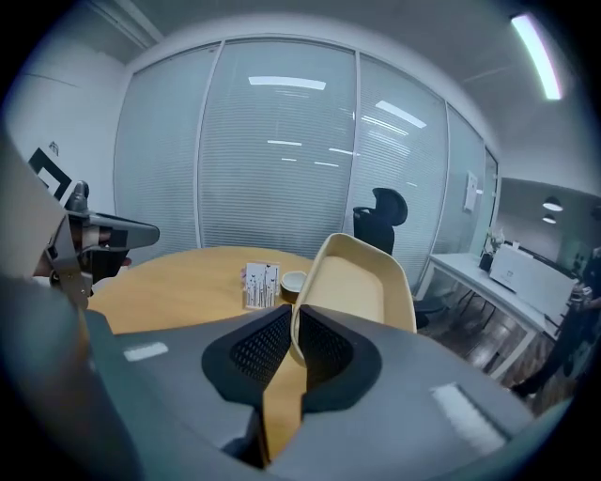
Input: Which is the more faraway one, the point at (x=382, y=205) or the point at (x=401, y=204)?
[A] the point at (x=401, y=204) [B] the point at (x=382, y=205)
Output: B
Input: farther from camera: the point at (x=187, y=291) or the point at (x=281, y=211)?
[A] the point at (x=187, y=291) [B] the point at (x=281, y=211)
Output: B
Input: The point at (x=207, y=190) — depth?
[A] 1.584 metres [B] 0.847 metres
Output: B
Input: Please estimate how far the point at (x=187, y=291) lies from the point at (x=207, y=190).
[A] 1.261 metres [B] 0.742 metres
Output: B
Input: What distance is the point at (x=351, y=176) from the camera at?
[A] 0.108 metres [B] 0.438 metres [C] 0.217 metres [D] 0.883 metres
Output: D
